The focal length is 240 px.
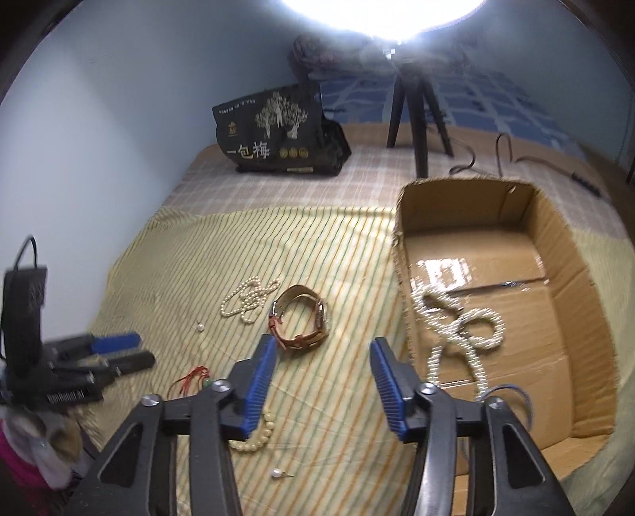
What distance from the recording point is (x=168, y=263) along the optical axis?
0.338 metres

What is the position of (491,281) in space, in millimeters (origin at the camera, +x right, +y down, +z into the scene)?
(163, 5, 190)

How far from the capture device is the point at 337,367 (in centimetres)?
19.8

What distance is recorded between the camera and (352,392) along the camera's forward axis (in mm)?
183

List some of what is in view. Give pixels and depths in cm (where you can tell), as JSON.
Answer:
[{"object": "brown strap watch", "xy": [300, 318], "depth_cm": 23.4}, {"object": "tiny loose pearl", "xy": [201, 326], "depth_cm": 25.8}, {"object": "blue ring", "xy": [512, 393]}, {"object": "pearl earring", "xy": [277, 473], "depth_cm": 15.6}, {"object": "beaded bracelet", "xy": [258, 437]}, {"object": "pearl strand", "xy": [248, 298]}]

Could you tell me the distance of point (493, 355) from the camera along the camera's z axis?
0.522 feet

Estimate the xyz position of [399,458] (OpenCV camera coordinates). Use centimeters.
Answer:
(6.2, 14.2, 14.3)

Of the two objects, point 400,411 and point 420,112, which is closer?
point 400,411

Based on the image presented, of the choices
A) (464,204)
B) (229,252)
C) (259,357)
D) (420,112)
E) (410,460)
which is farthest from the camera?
(229,252)

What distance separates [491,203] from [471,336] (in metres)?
0.141

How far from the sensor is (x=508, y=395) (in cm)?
13.4

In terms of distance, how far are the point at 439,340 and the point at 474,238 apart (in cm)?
12.2

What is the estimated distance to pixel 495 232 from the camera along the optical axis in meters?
0.215

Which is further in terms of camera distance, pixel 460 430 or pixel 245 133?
pixel 245 133

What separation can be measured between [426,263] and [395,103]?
240 millimetres

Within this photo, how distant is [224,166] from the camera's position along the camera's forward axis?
1.560 ft

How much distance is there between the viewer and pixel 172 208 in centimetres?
42.9

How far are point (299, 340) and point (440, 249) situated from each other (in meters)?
0.162
